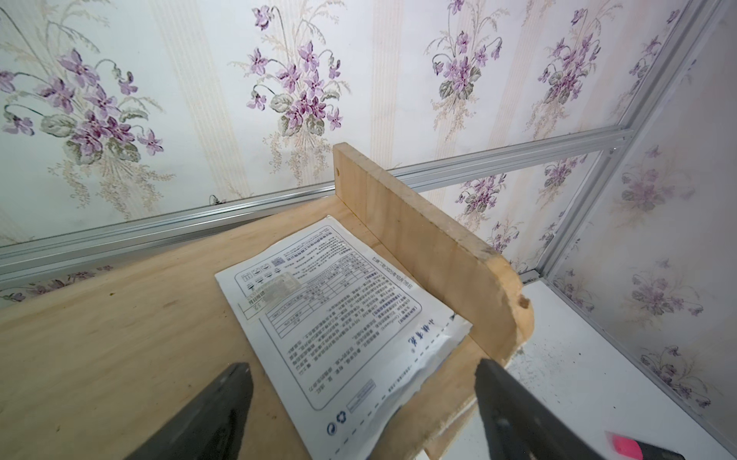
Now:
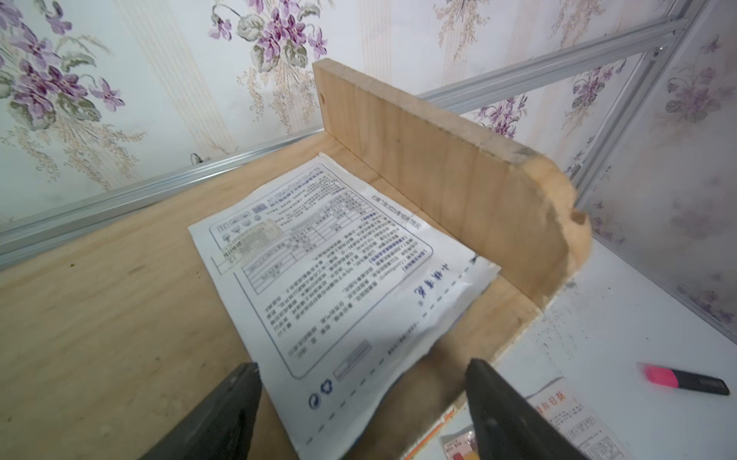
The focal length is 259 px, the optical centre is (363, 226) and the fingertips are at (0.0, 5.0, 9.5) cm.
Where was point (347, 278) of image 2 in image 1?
[355, 327]
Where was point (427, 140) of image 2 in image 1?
[420, 227]
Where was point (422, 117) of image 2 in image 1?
[418, 210]
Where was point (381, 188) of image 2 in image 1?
[380, 252]
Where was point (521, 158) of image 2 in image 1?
[485, 256]
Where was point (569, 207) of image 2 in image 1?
[516, 295]
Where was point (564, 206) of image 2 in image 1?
[513, 294]
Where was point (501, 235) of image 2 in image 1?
[471, 306]
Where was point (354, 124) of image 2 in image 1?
[363, 198]
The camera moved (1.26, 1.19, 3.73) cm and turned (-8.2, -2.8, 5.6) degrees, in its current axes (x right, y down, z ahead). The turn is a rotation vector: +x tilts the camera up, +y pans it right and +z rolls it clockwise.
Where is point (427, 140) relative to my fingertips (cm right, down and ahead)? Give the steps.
Same point in image 1: (420, 227)
Lens distortion: small, but non-square pixels can throw off triangulation
Depth by eye ≈ 12.6 cm
Right of the camera ≈ 3.1 cm
Down from the camera ≈ -3.9 cm
From the fingertips = (right, down, depth) − fingertips = (3.1, -3.9, 12.6) − (0.0, 5.0, 9.5) = (3.1, -8.9, 3.1) cm
Would the fingertips close on that exact spot? no
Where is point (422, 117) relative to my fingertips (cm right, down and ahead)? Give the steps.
Same point in image 1: (418, 210)
Lens distortion: small, but non-square pixels can throw off triangulation
Depth by eye ≈ 12.3 cm
Right of the camera ≈ 2.8 cm
Down from the camera ≈ -4.9 cm
From the fingertips = (right, down, depth) − fingertips = (2.8, -4.9, 12.3) − (0.0, 5.0, 9.5) = (2.8, -9.9, 2.8) cm
Would the fingertips close on that exact spot? no
